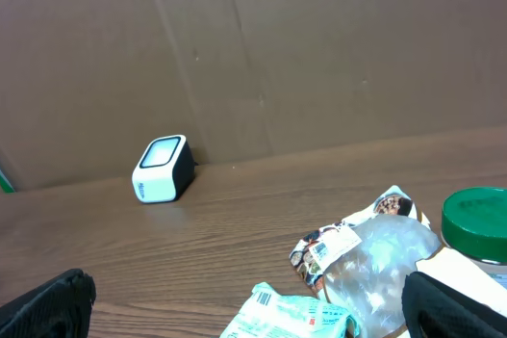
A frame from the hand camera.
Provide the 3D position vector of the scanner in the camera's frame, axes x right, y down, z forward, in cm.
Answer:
-16.7, -0.7, 56.5
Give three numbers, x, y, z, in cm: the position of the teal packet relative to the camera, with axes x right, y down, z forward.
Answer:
2.7, 12.9, 26.5
